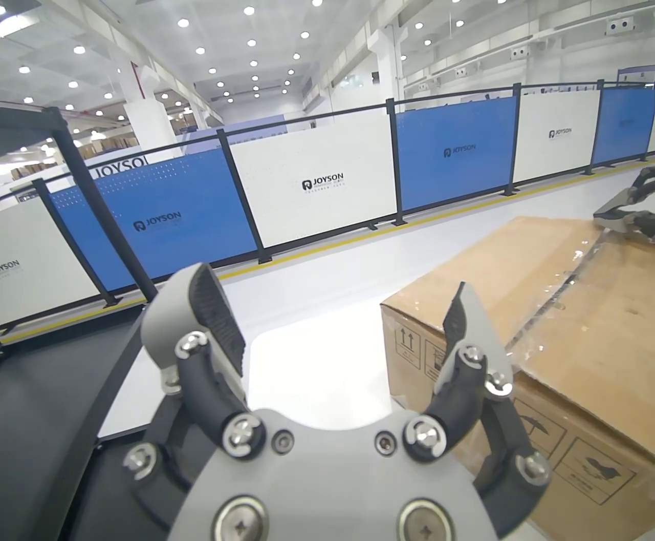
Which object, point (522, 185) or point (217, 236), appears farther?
point (522, 185)

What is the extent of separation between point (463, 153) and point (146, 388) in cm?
321.9

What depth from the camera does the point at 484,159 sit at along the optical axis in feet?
8.453

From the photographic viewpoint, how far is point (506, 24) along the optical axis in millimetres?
5733

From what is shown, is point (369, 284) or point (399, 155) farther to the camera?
point (399, 155)

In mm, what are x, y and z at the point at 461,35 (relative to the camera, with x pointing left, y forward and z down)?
(-3791, 6777, -7060)

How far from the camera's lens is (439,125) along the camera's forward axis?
2.309m

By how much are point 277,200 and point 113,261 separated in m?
1.467

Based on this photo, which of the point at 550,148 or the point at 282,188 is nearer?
the point at 282,188

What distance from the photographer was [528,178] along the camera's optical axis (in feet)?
9.184

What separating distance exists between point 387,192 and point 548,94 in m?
2.092

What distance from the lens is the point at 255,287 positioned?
1.996 m

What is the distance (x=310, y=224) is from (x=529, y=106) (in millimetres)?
2625

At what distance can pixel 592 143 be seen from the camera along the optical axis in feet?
9.192

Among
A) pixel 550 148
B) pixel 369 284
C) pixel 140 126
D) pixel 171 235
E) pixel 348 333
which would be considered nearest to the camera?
pixel 348 333

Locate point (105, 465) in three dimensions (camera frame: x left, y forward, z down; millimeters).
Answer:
(550, 531, 467)

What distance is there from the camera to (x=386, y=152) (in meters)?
2.302

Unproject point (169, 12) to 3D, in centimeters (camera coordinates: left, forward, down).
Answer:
(359.8, 475.5, -558.5)

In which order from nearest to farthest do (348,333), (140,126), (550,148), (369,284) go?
1. (348,333)
2. (369,284)
3. (550,148)
4. (140,126)

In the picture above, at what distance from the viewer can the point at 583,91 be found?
2.480 m

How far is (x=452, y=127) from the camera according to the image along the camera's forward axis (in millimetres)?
2347

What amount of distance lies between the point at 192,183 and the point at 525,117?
3.365 metres

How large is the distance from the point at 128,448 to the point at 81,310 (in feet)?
7.026
